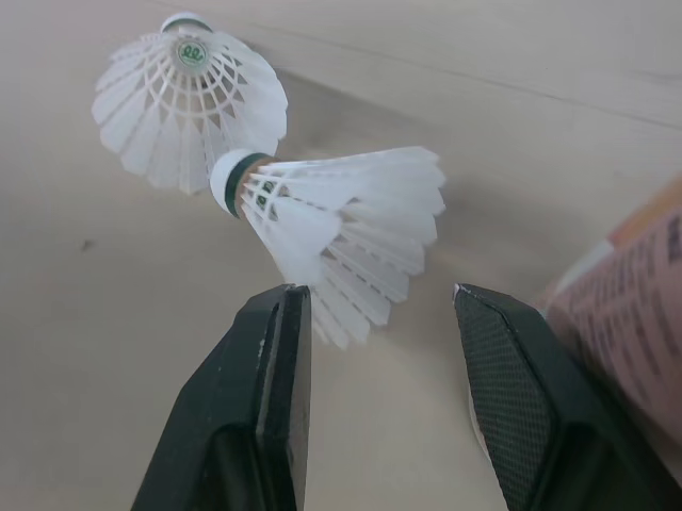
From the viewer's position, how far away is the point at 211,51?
170mm

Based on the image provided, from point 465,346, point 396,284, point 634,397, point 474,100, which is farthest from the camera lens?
point 474,100

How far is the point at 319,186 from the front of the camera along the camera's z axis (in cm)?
12.9

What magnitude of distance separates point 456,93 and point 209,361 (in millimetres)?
169

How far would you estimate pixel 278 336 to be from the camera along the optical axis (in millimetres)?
72

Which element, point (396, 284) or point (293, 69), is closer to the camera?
point (396, 284)

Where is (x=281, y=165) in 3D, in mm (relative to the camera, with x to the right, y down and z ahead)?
(-19, -29, 134)

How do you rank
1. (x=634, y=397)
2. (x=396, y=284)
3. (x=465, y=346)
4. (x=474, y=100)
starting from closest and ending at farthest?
(x=634, y=397) → (x=465, y=346) → (x=396, y=284) → (x=474, y=100)

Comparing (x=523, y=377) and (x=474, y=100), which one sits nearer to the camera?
(x=523, y=377)

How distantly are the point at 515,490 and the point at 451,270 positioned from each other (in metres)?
0.080

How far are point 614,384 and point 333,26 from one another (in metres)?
0.206

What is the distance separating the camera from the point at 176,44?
0.546 feet

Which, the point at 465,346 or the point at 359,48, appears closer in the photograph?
the point at 465,346

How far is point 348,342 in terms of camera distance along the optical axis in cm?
12.8

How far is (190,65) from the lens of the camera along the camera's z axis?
0.555ft

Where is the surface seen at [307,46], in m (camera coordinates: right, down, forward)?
(-0.017, -0.104, 0.204)

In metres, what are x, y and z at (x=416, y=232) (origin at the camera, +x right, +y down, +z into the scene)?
(0.023, -0.008, 0.133)

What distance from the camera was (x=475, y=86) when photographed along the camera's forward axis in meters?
0.191

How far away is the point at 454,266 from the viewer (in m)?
0.143

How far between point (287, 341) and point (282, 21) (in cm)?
19.5

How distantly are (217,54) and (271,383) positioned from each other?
15.3 centimetres

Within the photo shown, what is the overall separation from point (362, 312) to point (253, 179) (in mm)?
55

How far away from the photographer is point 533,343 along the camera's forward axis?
0.069 m
